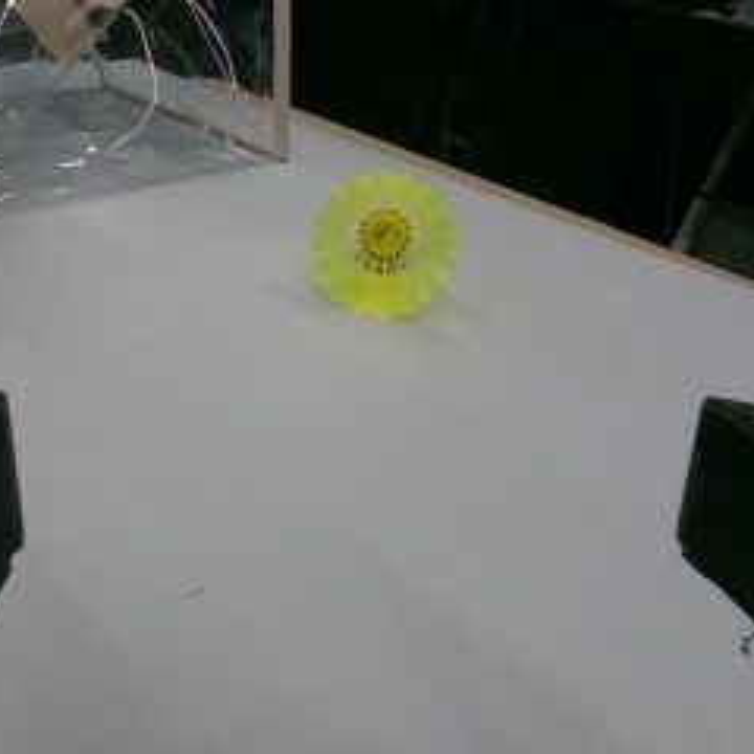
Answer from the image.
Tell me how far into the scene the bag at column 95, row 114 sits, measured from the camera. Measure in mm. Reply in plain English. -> The bag at column 95, row 114 sits 481 mm from the camera.
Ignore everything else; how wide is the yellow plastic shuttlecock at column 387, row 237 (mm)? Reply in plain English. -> In reality, the yellow plastic shuttlecock at column 387, row 237 is 61 mm wide.
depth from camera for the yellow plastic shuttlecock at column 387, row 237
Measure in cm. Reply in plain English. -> The yellow plastic shuttlecock at column 387, row 237 is at a depth of 30.6 cm.
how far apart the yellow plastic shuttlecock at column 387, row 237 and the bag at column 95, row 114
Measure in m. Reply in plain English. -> Between the yellow plastic shuttlecock at column 387, row 237 and the bag at column 95, row 114, the distance is 0.280 m.
